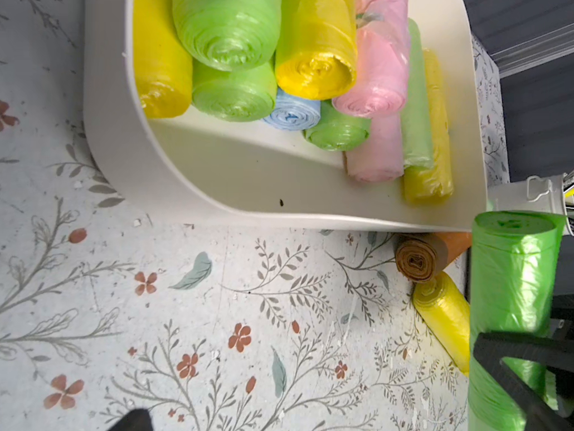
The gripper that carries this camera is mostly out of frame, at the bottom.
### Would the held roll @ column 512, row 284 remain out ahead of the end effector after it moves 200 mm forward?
No

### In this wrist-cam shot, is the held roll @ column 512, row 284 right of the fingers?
Yes

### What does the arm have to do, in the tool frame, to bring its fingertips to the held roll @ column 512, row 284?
92 mm right, 31 mm down, 96 mm forward

